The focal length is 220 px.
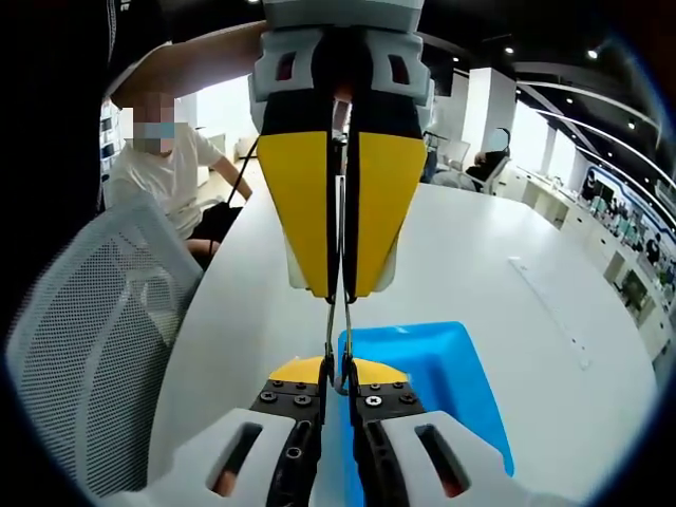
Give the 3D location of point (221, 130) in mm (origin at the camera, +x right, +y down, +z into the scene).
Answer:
(-2328, -2504, 3382)

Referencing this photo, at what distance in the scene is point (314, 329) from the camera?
239 millimetres

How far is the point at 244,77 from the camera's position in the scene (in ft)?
9.285

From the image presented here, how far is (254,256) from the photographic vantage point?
33.6cm

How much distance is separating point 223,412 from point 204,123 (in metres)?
4.852

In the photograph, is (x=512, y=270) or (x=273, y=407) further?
(x=512, y=270)

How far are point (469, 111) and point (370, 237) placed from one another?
4.620m

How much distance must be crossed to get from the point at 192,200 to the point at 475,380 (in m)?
0.954

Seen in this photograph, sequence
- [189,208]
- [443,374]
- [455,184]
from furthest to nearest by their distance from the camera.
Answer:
1. [455,184]
2. [189,208]
3. [443,374]

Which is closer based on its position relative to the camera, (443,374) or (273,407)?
(273,407)

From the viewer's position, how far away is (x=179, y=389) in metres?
0.151

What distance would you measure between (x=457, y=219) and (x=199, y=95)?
4.881 m

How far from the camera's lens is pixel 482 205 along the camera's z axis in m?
0.654

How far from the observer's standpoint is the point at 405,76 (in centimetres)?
6.1

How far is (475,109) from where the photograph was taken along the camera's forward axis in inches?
111.55

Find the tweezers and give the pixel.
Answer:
(339, 254)

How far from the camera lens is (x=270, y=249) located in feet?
1.160

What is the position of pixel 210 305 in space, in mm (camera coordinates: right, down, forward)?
(-166, 60, 247)
